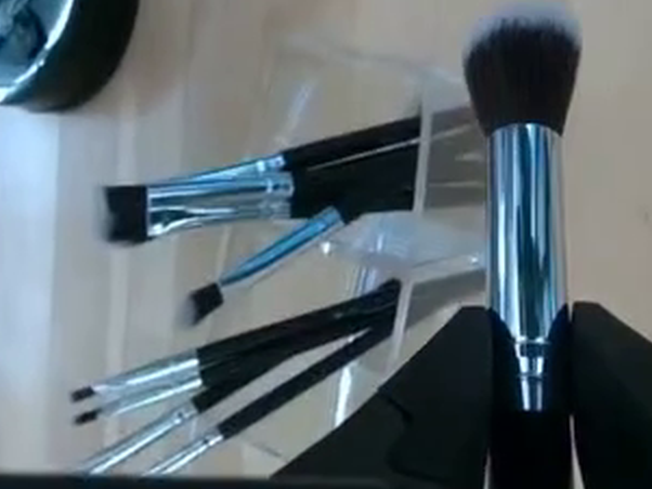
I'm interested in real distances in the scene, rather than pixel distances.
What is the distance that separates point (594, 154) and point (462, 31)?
70 millimetres

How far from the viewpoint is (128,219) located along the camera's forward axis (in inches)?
8.03

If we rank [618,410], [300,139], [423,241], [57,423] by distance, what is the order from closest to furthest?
[618,410] → [423,241] → [300,139] → [57,423]

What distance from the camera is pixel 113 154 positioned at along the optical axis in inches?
14.87

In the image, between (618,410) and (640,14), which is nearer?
(618,410)

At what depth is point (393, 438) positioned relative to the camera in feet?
0.206

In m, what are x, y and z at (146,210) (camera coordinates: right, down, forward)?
(-0.048, -0.010, 0.204)

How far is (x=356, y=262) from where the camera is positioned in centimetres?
29.4

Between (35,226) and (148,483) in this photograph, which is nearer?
(148,483)

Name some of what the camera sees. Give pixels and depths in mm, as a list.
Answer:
- brush (523, 197): 95 mm

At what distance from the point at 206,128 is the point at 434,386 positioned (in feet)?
0.929

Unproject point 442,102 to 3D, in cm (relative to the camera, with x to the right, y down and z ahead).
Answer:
(4.5, -5.5, 26.4)

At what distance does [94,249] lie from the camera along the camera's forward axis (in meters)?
0.391

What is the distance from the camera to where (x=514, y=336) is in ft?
0.295

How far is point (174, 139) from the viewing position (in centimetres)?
35.2

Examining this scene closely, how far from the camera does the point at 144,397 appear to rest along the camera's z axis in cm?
22.7

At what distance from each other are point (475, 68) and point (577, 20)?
152 millimetres
